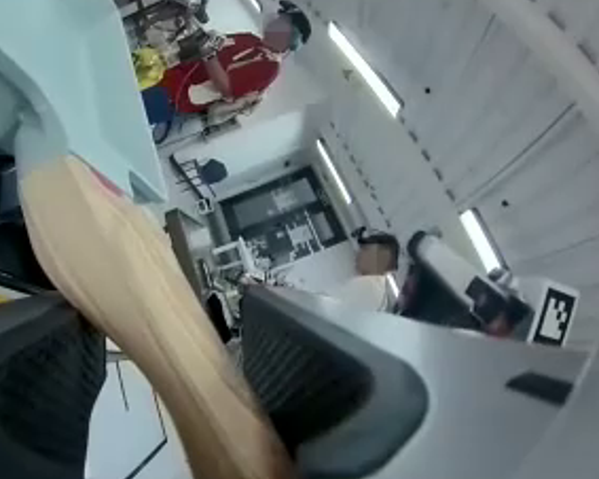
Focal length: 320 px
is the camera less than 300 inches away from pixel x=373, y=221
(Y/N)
Y.
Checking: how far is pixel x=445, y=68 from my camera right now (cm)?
About 248.9 centimeters.
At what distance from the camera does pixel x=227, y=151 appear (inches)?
About 195.7 inches.
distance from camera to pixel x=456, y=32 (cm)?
About 214.6 centimeters.
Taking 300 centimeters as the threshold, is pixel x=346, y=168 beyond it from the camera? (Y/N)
Y.
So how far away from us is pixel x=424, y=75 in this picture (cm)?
About 277.0 centimeters.
